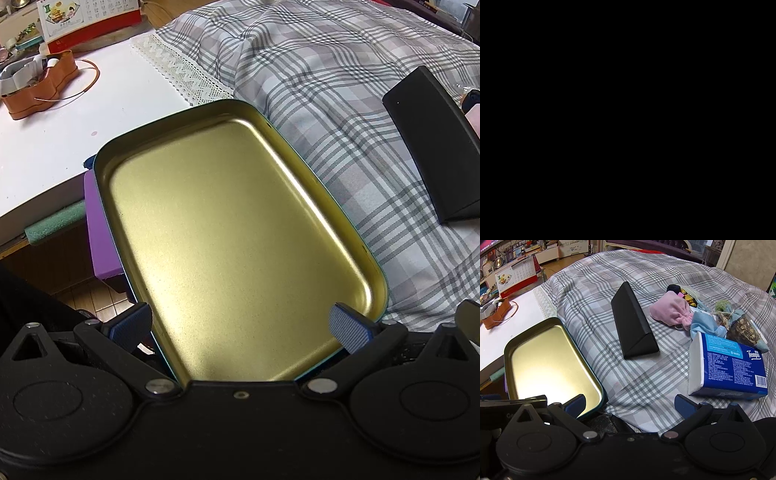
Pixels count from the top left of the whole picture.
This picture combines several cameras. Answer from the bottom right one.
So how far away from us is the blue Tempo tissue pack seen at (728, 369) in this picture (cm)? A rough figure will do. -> Estimated at 17 cm.
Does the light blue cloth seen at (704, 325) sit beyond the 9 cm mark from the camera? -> yes
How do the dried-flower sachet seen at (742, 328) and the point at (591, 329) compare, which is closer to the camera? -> The dried-flower sachet seen at (742, 328) is closer to the camera.
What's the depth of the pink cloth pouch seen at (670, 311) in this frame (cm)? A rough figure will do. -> Roughly 25 cm.
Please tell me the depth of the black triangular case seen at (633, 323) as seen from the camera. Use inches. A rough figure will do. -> Its depth is about 9 in.
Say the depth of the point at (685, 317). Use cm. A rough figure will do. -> The depth is 25 cm.
